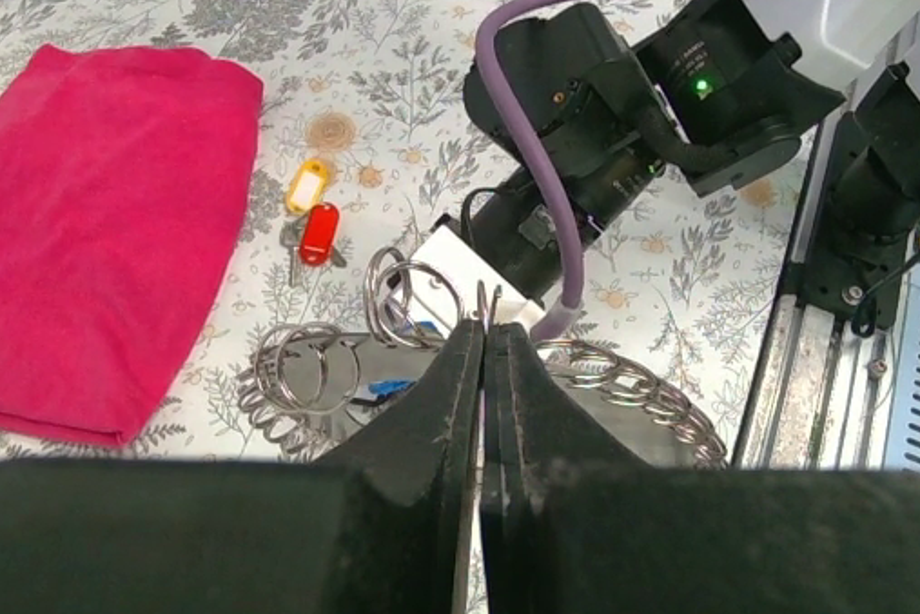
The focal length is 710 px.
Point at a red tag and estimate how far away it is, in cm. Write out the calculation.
Location: (318, 238)
Edge pixels: (312, 263), (325, 205)
Size in the image = √((325 - 312)² + (263 - 205)²) = 59 px
Physical size ≈ 4.4 cm
Depth = focal length × physical size / size in the image = 710 × 4.4 / 59 = 52.9 cm
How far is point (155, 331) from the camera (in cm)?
45.8
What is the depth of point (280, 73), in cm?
59.7
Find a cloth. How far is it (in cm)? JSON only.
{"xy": [77, 237], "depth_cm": 48.7}
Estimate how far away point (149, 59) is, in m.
0.553
